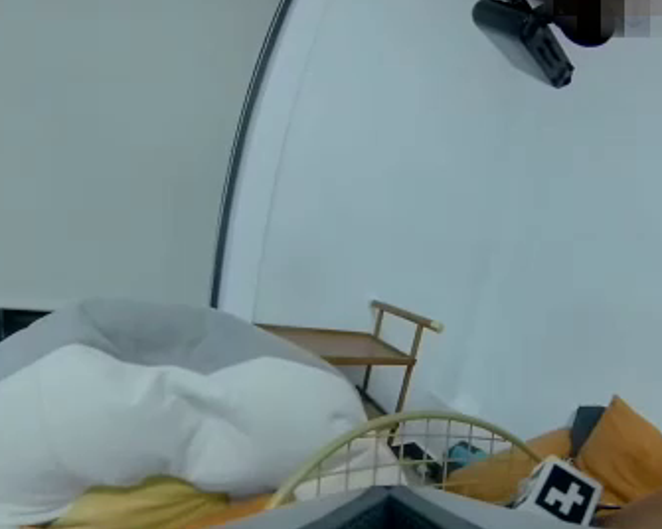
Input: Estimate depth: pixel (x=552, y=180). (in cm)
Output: ~105.9 cm
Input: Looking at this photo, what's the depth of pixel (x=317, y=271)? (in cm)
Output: ~104.5 cm
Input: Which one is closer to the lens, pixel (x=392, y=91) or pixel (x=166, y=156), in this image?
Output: pixel (x=166, y=156)
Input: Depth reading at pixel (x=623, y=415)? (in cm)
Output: ~54.4 cm
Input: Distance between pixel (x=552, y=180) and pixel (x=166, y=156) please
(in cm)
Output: ~142.0 cm
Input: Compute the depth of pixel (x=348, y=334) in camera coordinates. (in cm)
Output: ~105.3 cm
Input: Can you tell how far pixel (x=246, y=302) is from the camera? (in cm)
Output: ~96.6 cm
